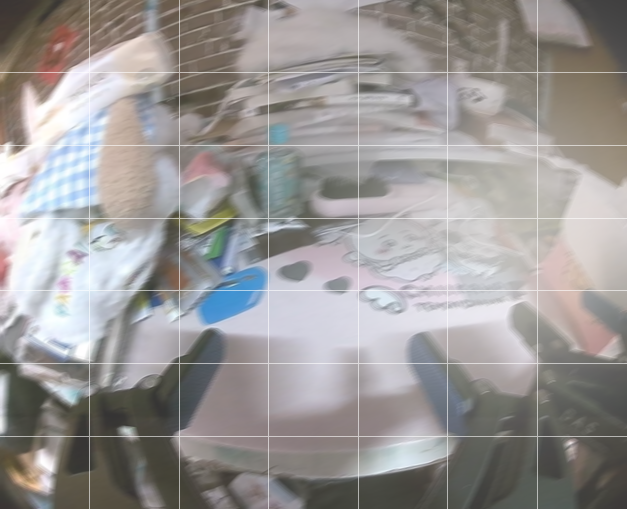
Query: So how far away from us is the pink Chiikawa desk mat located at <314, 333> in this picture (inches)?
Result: About 6.9 in.
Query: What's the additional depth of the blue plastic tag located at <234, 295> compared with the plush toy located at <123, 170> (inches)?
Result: About 3.5 in further away.
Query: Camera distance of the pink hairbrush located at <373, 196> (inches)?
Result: The depth is 10.7 in.
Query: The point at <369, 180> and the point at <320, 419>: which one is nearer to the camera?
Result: Going with the point at <320, 419>.
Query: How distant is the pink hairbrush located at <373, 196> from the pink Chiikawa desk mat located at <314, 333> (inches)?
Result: Around 6.8 in, point to point.
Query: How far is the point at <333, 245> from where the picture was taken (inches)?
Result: 9.9 in from the camera.
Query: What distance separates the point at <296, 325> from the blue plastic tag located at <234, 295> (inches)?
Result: Best guess: 2.4 in.
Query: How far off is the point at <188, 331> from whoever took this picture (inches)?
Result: About 6.8 in.
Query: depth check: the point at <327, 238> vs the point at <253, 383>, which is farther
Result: The point at <327, 238>, it's more distant.
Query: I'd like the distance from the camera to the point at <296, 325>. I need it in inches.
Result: Roughly 7.1 in.
